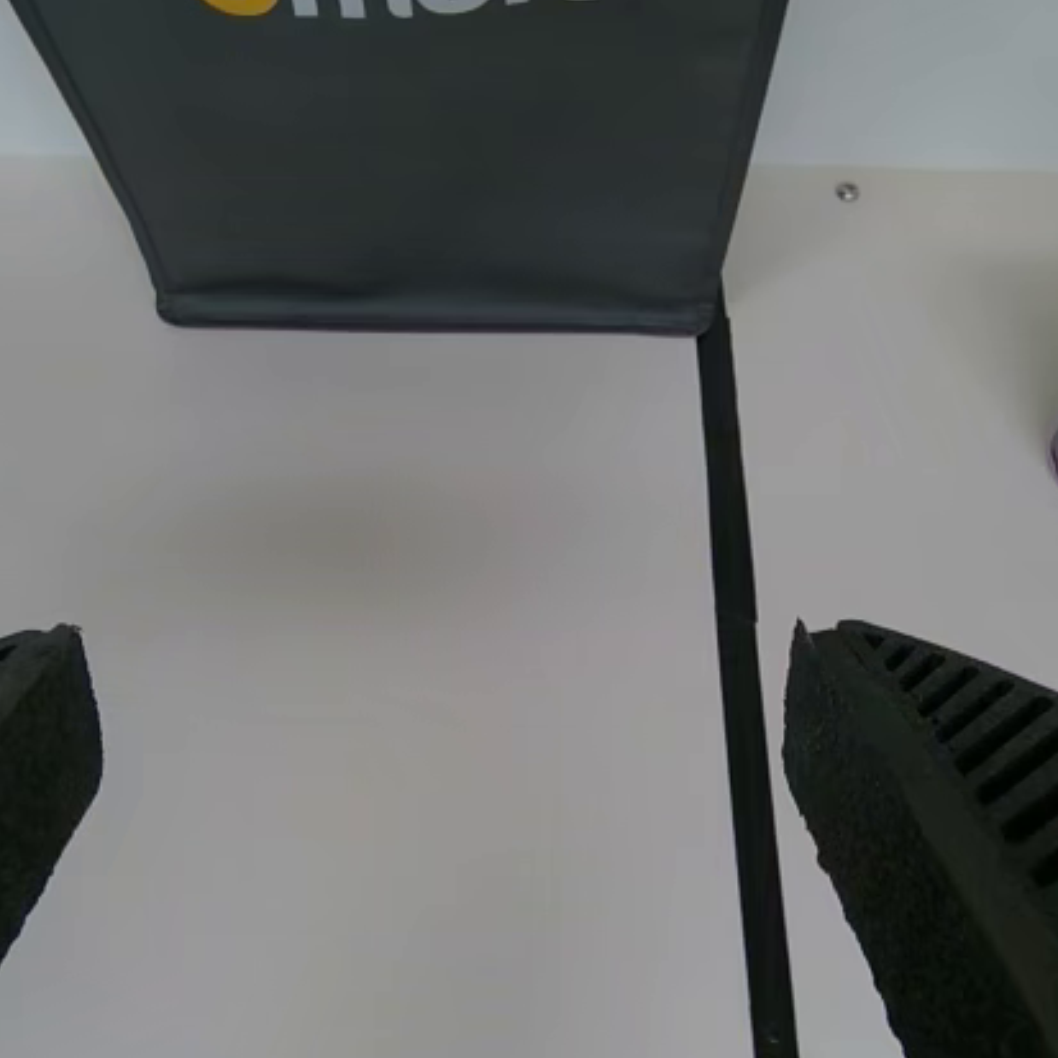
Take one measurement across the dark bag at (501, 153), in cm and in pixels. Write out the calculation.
True span: about 28.8 cm
Edges: (98, 153), (746, 153)
Apparent span = 746 - 98 = 648 px
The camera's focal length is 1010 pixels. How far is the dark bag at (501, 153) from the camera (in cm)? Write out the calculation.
Depth = focal length * true span / apparent span = 1010 * 28.8 / 648 = 44.9 cm
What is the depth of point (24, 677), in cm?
9.9
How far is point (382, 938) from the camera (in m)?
0.413
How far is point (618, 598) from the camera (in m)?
0.478
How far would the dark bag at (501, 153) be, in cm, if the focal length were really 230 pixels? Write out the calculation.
Depth = focal length * true span / apparent span = 230 * 28.8 / 648 = 10.2 cm
